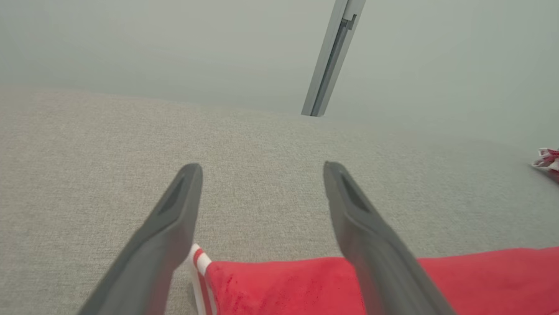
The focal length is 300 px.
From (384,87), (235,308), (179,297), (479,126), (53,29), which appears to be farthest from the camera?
(479,126)

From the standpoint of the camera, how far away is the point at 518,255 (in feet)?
0.879

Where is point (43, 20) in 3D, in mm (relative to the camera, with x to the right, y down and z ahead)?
(-448, -260, 538)

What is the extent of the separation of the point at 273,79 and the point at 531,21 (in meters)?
0.716

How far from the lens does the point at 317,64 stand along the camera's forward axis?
28.76 inches

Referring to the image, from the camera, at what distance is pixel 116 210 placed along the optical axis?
0.219m

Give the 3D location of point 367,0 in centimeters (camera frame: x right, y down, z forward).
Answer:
(20.1, -35.8, 68.4)

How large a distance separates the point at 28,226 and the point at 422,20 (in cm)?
84.2

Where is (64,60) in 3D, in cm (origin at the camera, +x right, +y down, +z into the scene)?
(-43.7, -19.7, 58.4)

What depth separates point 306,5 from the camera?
648mm

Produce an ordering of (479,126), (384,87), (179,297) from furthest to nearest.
1. (479,126)
2. (384,87)
3. (179,297)

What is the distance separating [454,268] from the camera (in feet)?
0.787

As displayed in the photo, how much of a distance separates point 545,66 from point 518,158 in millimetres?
591

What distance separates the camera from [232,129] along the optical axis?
1.213 feet

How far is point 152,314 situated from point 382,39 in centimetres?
80.2

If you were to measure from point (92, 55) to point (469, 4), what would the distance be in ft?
2.884

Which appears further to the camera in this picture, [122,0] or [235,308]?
[122,0]

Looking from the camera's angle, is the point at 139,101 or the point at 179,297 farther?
the point at 139,101

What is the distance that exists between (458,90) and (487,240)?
0.704 metres

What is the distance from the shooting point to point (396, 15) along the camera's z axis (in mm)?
716

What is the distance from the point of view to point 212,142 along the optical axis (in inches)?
12.79

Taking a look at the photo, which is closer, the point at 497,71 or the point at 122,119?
the point at 122,119

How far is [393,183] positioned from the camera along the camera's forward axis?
1.117 ft
